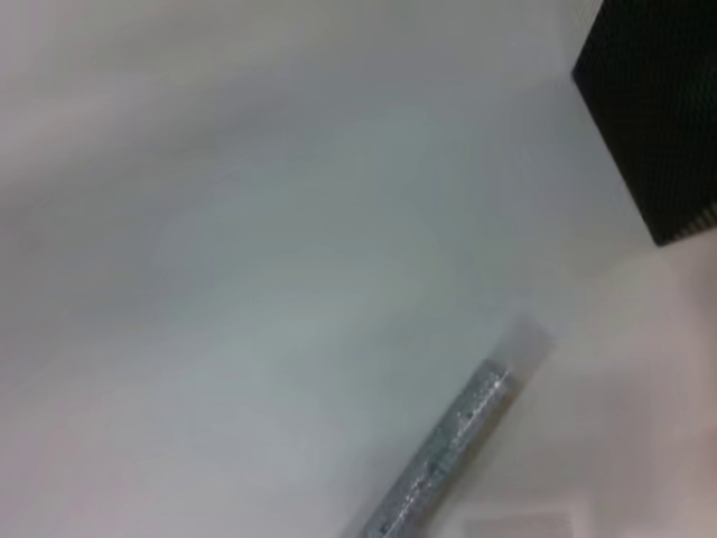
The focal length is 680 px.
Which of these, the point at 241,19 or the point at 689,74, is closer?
the point at 689,74

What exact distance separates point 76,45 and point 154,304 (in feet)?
0.35

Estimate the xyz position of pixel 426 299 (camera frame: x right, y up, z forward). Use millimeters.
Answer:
(20, -10, 227)

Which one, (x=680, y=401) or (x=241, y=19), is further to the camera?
(x=241, y=19)

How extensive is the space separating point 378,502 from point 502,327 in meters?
0.07

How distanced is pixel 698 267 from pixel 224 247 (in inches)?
6.26

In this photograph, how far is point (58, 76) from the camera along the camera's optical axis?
25.5 centimetres

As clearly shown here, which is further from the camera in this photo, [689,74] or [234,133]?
[234,133]

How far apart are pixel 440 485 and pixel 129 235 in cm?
13.4

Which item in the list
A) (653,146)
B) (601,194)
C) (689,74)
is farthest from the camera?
(601,194)

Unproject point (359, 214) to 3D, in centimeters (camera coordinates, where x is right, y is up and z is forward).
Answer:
(-0.3, 2.0, 23.6)

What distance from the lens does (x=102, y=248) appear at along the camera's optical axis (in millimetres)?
237

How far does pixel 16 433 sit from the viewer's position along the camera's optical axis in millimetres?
221

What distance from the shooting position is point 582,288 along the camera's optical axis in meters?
0.23

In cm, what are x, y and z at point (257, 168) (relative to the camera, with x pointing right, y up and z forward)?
(-3.9, 3.6, 24.2)

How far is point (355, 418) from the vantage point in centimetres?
21.8

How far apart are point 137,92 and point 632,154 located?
17.6 centimetres

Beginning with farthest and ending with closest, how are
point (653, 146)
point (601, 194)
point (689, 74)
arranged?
point (601, 194) > point (653, 146) > point (689, 74)

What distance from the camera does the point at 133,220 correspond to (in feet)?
0.78

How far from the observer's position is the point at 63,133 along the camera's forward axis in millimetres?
249

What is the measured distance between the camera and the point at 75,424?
0.725 feet

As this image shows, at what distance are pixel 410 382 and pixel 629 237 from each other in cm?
8.9

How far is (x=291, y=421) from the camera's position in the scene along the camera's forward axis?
218 mm
